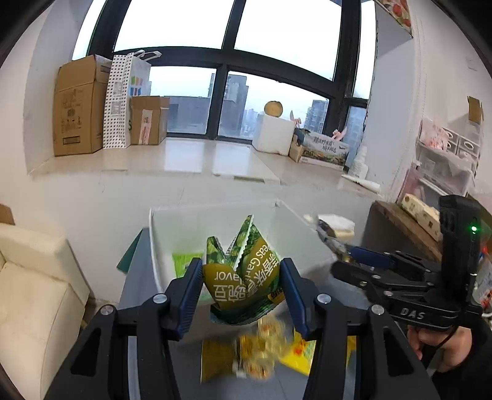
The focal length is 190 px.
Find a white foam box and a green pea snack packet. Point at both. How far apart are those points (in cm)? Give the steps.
White foam box: at (178, 230), depth ≈ 35.9 cm
Green pea snack packet: at (241, 279), depth ≈ 10.9 cm
Difference across the image ≈ 12.6 cm
Depth difference = 35.9 − 10.9 = 25.0 cm
Total distance = √(difference across the image² + depth difference²) = √(12.6² + 25.0²) = 28.0 cm
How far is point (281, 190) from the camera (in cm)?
54.9
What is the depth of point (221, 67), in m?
0.751
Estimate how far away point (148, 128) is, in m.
0.647
